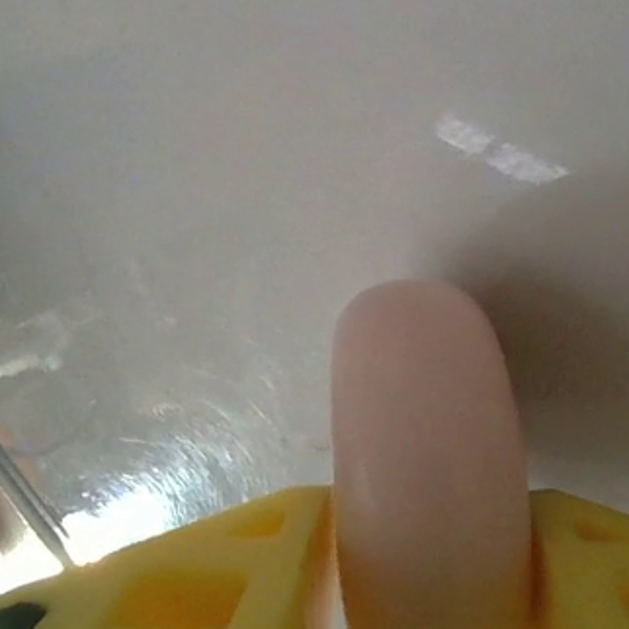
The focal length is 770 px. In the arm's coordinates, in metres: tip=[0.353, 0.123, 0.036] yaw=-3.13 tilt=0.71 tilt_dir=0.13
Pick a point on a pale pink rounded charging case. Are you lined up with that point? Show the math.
Pale pink rounded charging case: pixel (426, 485)
Going straight down, the gripper lands at: (537, 419)
Offset right in the picture ≈ 0.007 m (measured in the arm's xy plane; from this camera angle, the point appears left of the landing spot)
Offset up in the picture ≈ 0.019 m (measured in the arm's xy plane; from this camera angle, the point appears below the landing spot)
Picture right, in the arm's axes = (cos(yaw), sin(yaw)) = (cos(-3.13), sin(-3.13)) = (-1.000, -0.012)
Picture up, in the arm's axes = (-sin(yaw), cos(yaw)) = (0.012, -1.000)
Move = offset right * picture right + offset up * picture up = 0.007 * (-1.000, -0.012) + 0.019 * (0.012, -1.000) = (-0.007, -0.019) m
Goal = tip + move = (0.353, 0.123) + (-0.007, -0.019) = (0.346, 0.104) m
Distance to move = sqrt((-0.007)^2 + (-0.019)^2) = 0.02025 m
Lined up (within 0.02 m)? 0.02025 >= 0.02, so no
